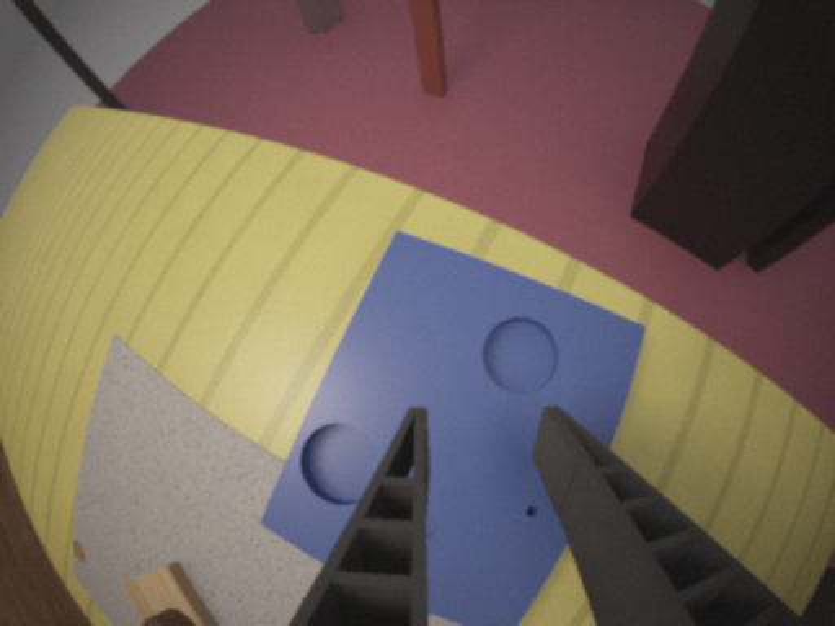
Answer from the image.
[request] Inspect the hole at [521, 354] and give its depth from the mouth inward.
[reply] 0.3 inches
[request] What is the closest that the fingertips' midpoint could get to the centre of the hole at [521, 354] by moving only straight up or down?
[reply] 1.5 inches
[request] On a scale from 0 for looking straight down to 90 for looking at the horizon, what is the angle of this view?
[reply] 18 deg
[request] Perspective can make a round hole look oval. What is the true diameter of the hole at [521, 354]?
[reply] 1.4 inches
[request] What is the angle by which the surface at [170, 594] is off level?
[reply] 0 deg
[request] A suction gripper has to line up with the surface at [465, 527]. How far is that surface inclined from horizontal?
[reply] 0 deg
